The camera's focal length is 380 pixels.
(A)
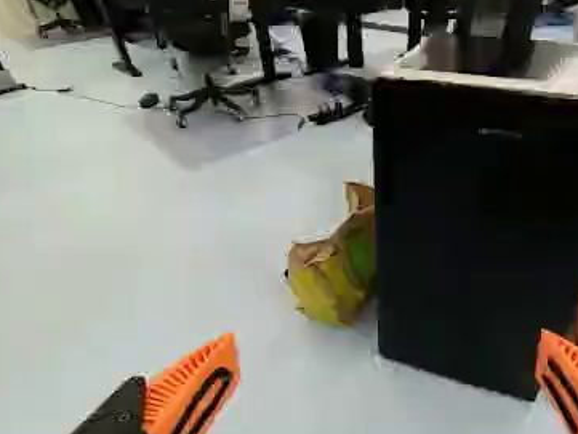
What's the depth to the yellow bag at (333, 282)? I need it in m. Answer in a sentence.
The depth is 1.205m.

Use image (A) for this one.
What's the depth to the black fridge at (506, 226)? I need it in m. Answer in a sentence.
Its depth is about 0.661m.

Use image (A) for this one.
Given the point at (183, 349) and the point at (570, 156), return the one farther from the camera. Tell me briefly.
the point at (183, 349)

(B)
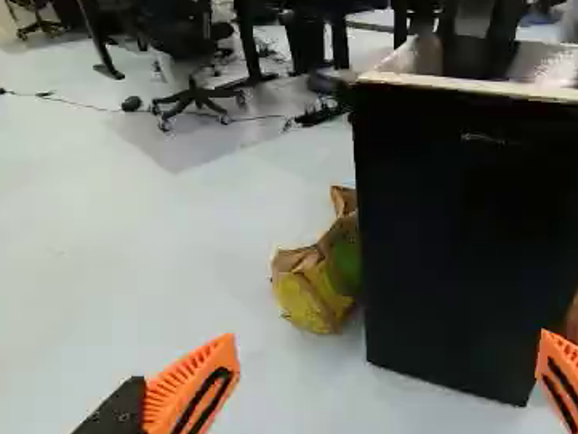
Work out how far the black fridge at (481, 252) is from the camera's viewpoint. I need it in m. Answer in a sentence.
The camera is 0.686m from the black fridge at (481, 252).

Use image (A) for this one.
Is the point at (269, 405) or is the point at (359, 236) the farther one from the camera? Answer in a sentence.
The point at (359, 236) lies farther out.

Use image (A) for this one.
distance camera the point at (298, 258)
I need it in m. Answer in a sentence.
I'd say 1.194m.

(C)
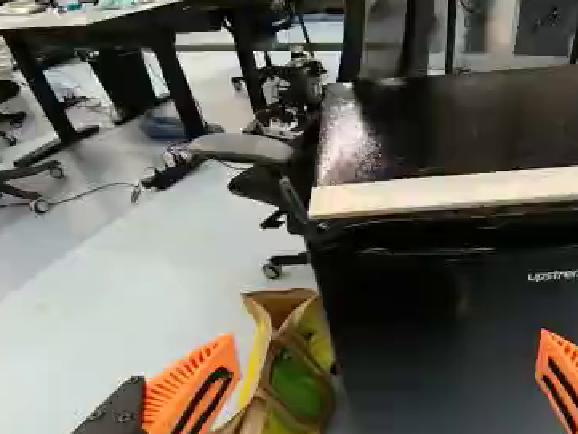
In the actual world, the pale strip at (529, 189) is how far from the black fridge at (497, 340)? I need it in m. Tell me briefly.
Somewhere around 0.167m.

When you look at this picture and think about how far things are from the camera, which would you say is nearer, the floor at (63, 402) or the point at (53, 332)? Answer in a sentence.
The floor at (63, 402) is nearer the lens.

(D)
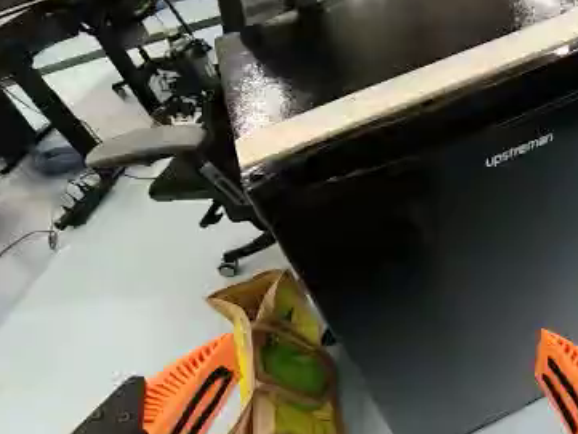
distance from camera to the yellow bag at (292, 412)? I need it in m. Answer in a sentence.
It's roughly 0.813m from the lens.

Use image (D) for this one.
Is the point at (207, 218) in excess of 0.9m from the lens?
yes

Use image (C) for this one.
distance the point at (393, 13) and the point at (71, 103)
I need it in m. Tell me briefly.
3.897m

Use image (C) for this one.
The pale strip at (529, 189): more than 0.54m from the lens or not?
no

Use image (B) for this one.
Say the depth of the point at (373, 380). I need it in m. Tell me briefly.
About 1.046m from the camera.

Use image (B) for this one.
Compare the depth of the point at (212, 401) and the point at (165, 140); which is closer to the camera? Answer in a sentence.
The point at (212, 401) is nearer the lens.

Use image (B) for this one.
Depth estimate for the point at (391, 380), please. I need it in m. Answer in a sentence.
The camera is 1.033m from the point at (391, 380).

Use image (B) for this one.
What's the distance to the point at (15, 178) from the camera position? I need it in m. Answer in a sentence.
It's 2.570m away.

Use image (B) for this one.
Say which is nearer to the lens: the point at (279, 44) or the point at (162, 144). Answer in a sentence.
The point at (162, 144) sits closer.

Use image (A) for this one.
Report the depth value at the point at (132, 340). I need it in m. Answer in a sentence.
I'd say 1.363m.

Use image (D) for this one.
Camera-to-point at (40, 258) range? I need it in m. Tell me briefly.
Looks like 2.062m.

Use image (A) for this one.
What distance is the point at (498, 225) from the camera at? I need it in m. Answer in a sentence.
Its depth is about 0.668m.

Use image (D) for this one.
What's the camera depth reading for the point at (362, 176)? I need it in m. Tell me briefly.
Roughly 0.310m.

